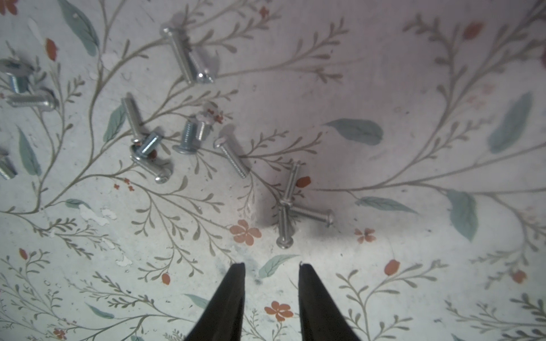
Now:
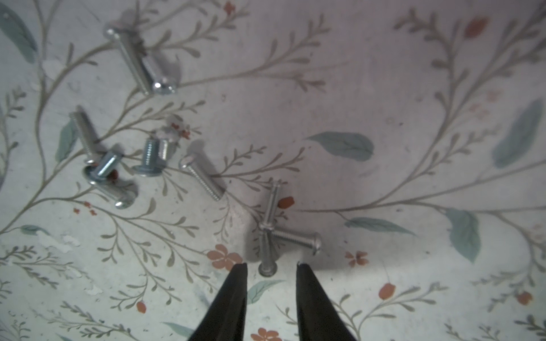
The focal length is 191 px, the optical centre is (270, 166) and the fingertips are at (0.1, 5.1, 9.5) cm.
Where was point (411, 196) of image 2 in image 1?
[415, 177]
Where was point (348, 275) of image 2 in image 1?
[357, 251]
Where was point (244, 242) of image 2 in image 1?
[264, 218]
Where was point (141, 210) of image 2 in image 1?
[174, 187]
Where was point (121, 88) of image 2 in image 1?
[166, 78]
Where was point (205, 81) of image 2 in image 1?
[239, 73]
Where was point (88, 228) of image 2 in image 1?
[125, 202]
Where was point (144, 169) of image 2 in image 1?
[183, 148]
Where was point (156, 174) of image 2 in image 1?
[191, 153]
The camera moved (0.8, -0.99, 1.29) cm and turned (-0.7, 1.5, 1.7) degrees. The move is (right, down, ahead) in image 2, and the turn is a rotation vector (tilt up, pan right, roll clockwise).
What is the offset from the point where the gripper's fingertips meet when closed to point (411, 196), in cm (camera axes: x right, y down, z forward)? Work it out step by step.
Match in image 1: (415, 177)
Lens distortion: small, but non-square pixels can throw off triangulation
Estimated depth ~ 8.2 cm
Right of the camera = (x - centre x) * depth / focal length = (411 - 270) * 8.2 / 191 = 6.1 cm
Down from the camera = (y - centre y) * depth / focal length = (196 - 166) * 8.2 / 191 = 1.3 cm
From the fingertips = (right, down, depth) - fingertips = (6.1, 1.3, 8.2) - (0.1, 5.1, 9.5) = (6.0, -3.8, -1.3) cm
If I closed now, would that point be between the fingertips? no
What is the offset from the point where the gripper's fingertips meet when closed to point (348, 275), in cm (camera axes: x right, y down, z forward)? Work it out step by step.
Match in image 1: (357, 251)
Lens distortion: small
Corrected for the turn = (357, 251) rotated by (0.7, -1.5, -1.7) degrees = (353, 245)
Parallax in y = 245 - 275 = -30 px
Pixels from centre = 245 - 166 = 79 px
Depth = (focal length * move down - pixels from centre * move ahead) / parallax = (191 * (-0.99) - 79 * 1.29) / (-30) = (-189.09 - 101.91) / (-30) = -291 / (-30) = 9.7 cm
Right of the camera ~ 4.0 cm
Down from the camera ~ 5.2 cm
From the fingertips = (right, down, depth) - fingertips = (4.0, 5.2, 9.7) - (0.1, 5.1, 9.5) = (3.9, 0.1, 0.2) cm
If I closed now, would that point be between the fingertips? maybe
